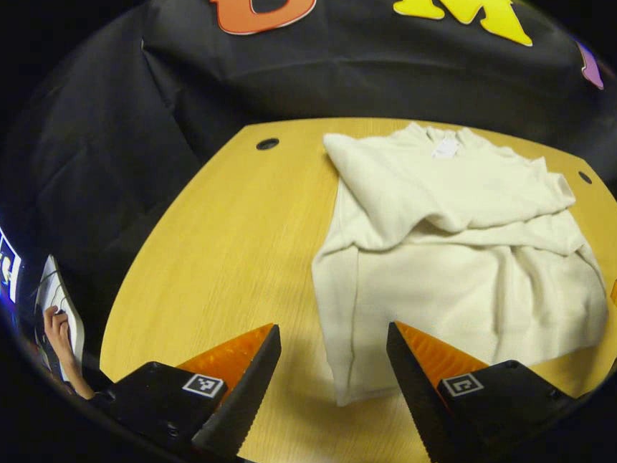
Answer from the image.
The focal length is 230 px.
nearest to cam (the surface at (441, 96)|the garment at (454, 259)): The garment at (454, 259)
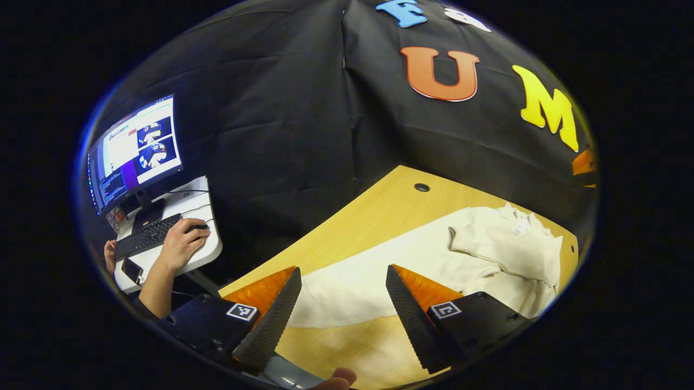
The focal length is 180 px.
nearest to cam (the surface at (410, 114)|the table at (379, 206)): The table at (379, 206)
